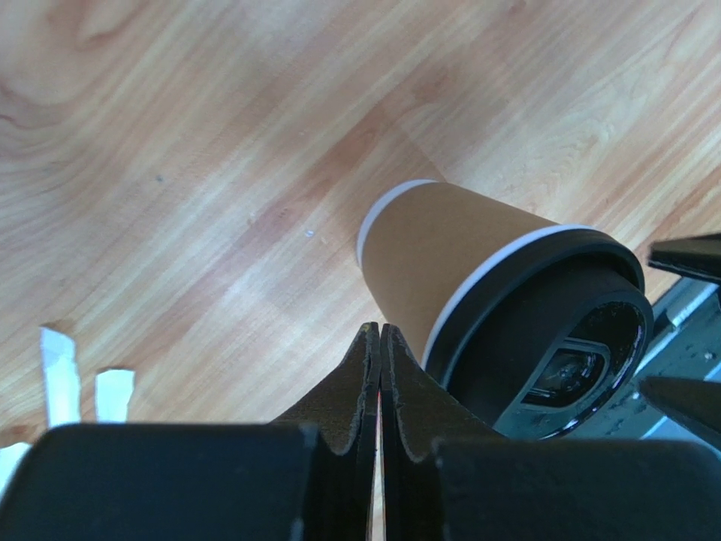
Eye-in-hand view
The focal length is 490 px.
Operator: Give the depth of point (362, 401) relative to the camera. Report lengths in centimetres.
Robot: 8.7 centimetres, roughly.
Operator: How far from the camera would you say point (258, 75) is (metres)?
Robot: The camera is 0.180 metres from point (258, 75).
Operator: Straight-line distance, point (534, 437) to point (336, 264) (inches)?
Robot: Roughly 4.6 inches in a straight line.
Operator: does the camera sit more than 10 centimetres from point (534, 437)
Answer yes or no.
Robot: yes
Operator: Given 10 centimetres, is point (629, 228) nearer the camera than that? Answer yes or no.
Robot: no
